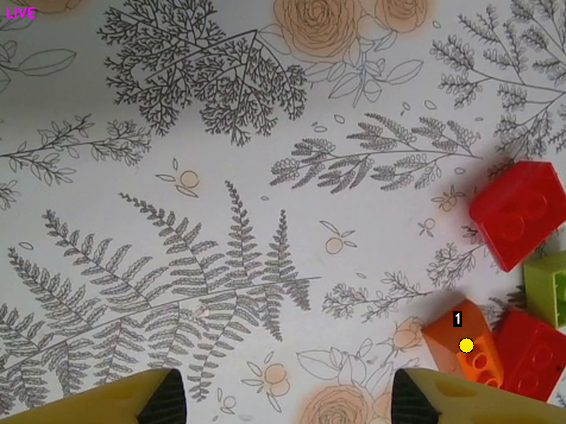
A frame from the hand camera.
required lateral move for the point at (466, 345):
Right.
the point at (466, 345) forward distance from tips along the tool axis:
10 centimetres.
